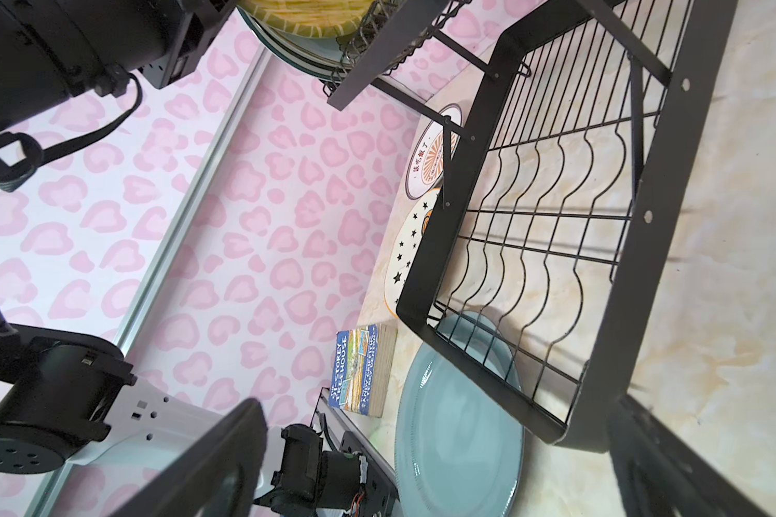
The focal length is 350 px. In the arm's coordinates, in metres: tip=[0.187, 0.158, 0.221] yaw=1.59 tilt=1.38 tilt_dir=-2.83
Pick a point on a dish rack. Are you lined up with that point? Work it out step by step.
Dish rack: pixel (544, 247)
Spot straight below the gripper: (769, 486)
Gap right in the picture: about -0.092 m
Gap up in the picture: about 0.210 m
Picture right, in the arm's axes = (cos(yaw), sin(yaw)) = (cos(1.59), sin(1.59)) = (-0.019, 1.000)
Picture up, in the arm's axes = (-sin(yaw), cos(yaw)) = (-1.000, -0.019)
Move = gap right * picture right + gap up * picture up = -0.092 * (-0.019, 1.000) + 0.210 * (-1.000, -0.019) = (-0.208, -0.096) m
Target = tip + move = (0.187, 0.158) + (-0.208, -0.096) = (-0.021, 0.062) m
Length of the move = sqrt((-0.208)^2 + (-0.096)^2) = 0.229 m
Lined up (within 0.02 m)? 0.229 >= 0.02, so no
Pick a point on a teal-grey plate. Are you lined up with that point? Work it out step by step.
Teal-grey plate: pixel (457, 442)
Spot straight below the gripper: (769, 486)
Gap right in the picture: about -0.259 m
Gap up in the picture: about 0.066 m
Picture right, in the arm's axes = (cos(yaw), sin(yaw)) = (cos(1.59), sin(1.59)) = (-0.019, 1.000)
Picture up, in the arm's axes = (-sin(yaw), cos(yaw)) = (-1.000, -0.019)
Move = gap right * picture right + gap up * picture up = -0.259 * (-0.019, 1.000) + 0.066 * (-1.000, -0.019) = (-0.061, -0.260) m
Target = tip + move = (0.187, 0.158) + (-0.061, -0.260) = (0.126, -0.102) m
Length of the move = sqrt((-0.061)^2 + (-0.260)^2) = 0.267 m
Lined up (within 0.02 m)? 0.267 >= 0.02, so no
